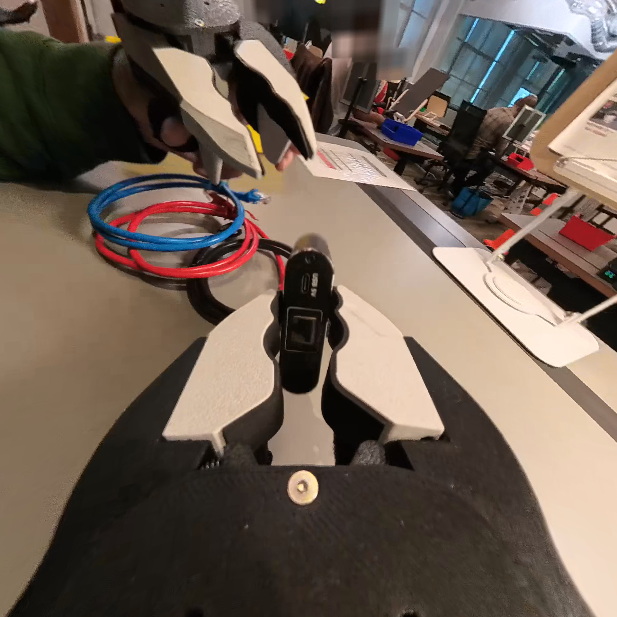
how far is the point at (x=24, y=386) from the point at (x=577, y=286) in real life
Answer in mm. About 1825 millimeters apart.
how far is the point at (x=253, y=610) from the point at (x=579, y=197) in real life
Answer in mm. About 6397 millimeters apart.
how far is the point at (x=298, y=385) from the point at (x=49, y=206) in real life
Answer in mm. About 299 millimeters apart.
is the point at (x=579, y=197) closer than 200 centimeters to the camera No
